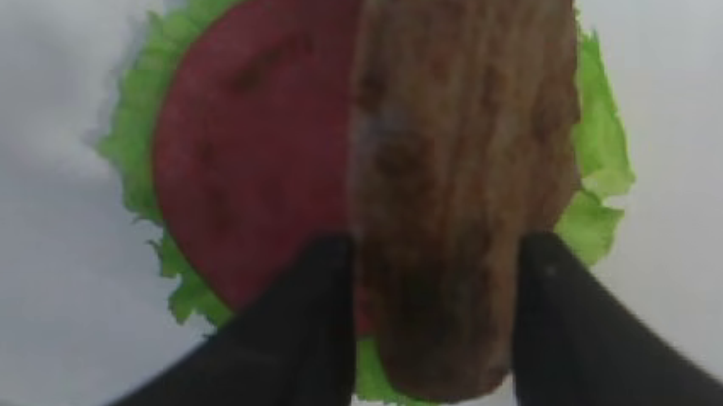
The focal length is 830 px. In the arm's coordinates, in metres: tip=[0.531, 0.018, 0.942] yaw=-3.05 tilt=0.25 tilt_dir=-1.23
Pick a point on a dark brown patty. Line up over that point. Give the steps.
Dark brown patty: pixel (459, 152)
Spot straight below the gripper: (438, 354)
Error right in the picture ≈ 0.003 m
Error up in the picture ≈ 0.031 m
Picture right, in the arm's axes = (cos(yaw), sin(yaw)) = (cos(-3.05), sin(-3.05)) = (-0.996, -0.091)
Picture up, in the arm's axes = (-sin(yaw), cos(yaw)) = (0.091, -0.996)
Move = error right × picture right + error up × picture up = 0.003 × (-0.996, -0.091) + 0.031 × (0.091, -0.996) = (0.000, -0.031) m
Goal = tip + move = (0.531, 0.018) + (0.000, -0.031) = (0.531, -0.013) m
Distance to move = √(0.000² + (-0.031)²) = 0.031 m
Lined up already (within 0.02 m)? 0.031 ≥ 0.02, so no
